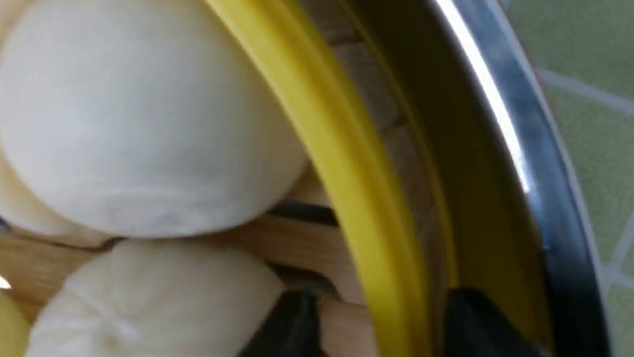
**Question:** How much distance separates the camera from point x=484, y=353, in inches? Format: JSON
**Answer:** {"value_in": 3.6}

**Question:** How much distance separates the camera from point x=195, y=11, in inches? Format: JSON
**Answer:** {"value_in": 3.9}

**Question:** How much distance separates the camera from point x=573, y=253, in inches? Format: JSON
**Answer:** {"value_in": 4.1}

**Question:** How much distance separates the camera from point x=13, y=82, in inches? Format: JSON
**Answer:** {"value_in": 4.3}

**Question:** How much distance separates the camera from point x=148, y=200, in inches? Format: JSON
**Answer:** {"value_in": 4.2}

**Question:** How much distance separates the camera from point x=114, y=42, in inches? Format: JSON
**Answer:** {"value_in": 4.0}

